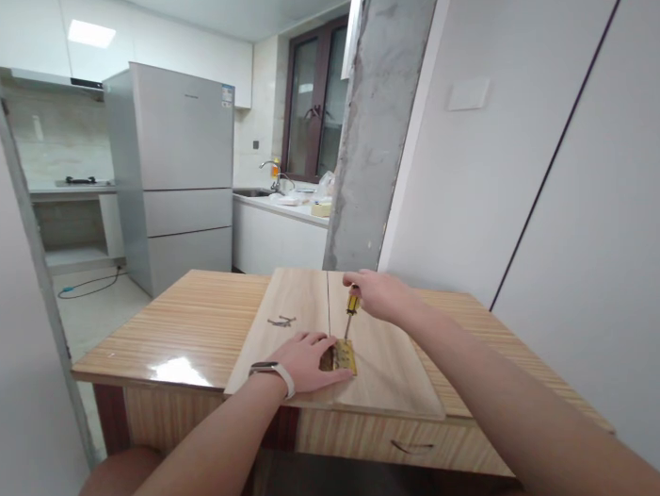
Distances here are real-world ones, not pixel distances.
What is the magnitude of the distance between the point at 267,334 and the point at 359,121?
906 millimetres

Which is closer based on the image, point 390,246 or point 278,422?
point 278,422

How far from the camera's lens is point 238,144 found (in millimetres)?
2699

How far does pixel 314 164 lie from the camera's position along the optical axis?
2306 mm

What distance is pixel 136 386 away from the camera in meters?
0.52

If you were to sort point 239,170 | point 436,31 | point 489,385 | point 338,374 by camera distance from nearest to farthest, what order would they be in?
point 489,385 < point 338,374 < point 436,31 < point 239,170

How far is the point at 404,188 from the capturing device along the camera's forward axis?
0.97 m

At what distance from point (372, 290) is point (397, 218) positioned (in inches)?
24.87

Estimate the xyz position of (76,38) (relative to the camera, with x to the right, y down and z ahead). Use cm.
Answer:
(-208.5, -229.0, 200.6)

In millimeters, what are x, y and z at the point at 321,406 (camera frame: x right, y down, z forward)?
(-15, 314, 477)

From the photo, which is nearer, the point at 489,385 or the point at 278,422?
the point at 489,385

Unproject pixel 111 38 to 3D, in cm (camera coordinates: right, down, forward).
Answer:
(-171.3, -218.4, 193.9)

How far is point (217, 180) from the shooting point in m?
1.64

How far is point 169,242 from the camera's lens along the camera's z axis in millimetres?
1707

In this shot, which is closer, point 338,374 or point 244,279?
point 338,374

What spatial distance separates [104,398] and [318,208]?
1.13m

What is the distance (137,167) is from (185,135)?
1.117 ft

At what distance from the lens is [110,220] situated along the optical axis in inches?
79.94

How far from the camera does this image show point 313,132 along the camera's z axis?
2.15 meters

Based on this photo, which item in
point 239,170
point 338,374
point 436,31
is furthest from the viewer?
point 239,170

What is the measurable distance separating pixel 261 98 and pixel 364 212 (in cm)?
201.6

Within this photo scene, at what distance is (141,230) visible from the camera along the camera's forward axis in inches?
63.98

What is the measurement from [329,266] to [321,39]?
200.9cm
